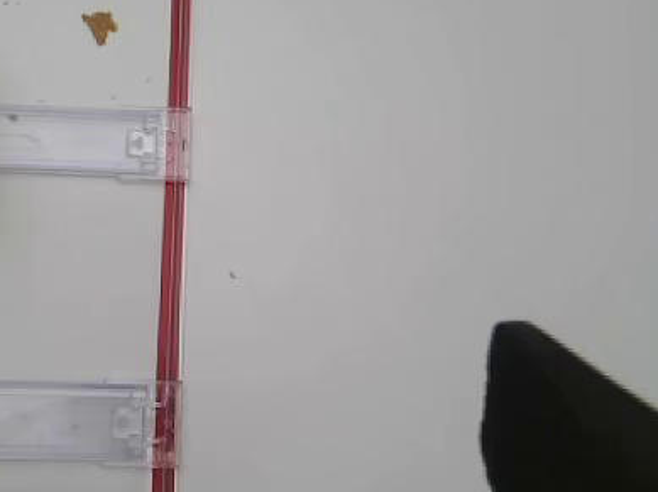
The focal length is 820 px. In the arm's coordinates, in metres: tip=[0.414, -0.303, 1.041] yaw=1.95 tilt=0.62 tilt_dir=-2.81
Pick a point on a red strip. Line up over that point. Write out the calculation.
Red strip: at (169, 349)
Going straight down, the gripper lands at: (197, 366)
Gap right in the image ~ -0.013 m
Gap up in the image ~ 0.007 m
Image right, in the arm's axes = (cos(yaw), sin(yaw)) = (cos(1.95), sin(1.95)) = (-0.370, 0.929)
Image up, in the arm's axes = (-sin(yaw), cos(yaw)) = (-0.929, -0.370)
Move = gap right * image right + gap up * image up = -0.013 * (-0.370, 0.929) + 0.007 * (-0.929, -0.370) = (-0.002, -0.015) m
Goal = tip + move = (0.414, -0.303) + (-0.002, -0.015) = (0.412, -0.318) m
Distance to move = sqrt((-0.002)**2 + (-0.015)**2) = 0.015 m
Lined up to begin with (within 0.02 m)? 0.015 < 0.02, so yes
